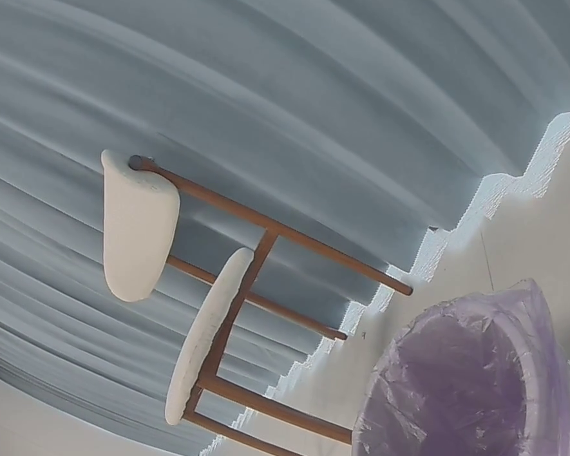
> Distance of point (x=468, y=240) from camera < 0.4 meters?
no
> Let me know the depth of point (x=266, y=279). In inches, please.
41.2
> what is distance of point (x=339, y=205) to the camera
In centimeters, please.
82.1
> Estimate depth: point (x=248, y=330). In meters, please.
1.206
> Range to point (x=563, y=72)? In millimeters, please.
468
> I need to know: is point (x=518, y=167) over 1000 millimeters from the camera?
no
